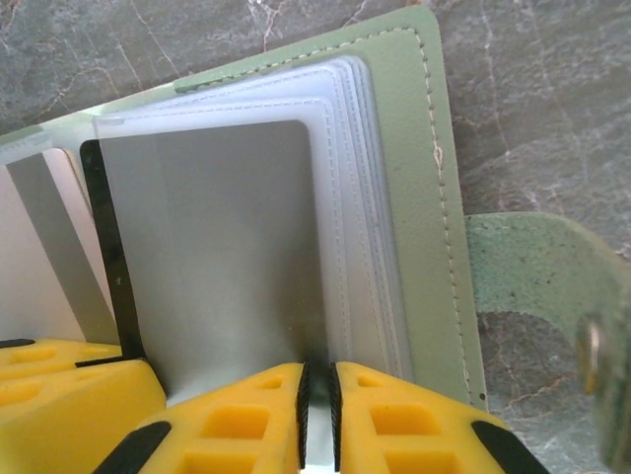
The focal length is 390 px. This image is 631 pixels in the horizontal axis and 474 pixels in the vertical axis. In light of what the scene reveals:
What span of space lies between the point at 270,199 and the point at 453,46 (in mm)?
49

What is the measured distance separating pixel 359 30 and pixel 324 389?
82 mm

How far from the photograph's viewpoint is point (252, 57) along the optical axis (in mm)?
86

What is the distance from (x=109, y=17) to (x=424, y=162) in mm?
83

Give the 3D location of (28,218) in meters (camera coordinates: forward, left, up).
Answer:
(0.107, 0.081, 0.004)

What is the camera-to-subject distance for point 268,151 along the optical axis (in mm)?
85

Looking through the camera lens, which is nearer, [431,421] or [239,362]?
[431,421]

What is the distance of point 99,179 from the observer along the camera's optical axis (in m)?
0.096

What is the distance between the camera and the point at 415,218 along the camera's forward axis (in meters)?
0.081

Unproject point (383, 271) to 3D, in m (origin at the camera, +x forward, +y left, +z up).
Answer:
(0.085, -0.014, -0.008)

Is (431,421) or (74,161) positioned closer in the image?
(431,421)

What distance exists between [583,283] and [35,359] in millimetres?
135

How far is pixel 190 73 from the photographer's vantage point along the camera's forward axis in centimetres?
9.1

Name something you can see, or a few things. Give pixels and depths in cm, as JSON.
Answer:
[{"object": "stacked sleeves", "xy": [360, 197], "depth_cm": 8.3}, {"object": "grey-faced card", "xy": [217, 267], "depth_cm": 9.3}]

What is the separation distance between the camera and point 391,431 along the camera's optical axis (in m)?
0.071

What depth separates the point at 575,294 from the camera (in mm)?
78

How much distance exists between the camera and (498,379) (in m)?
0.088
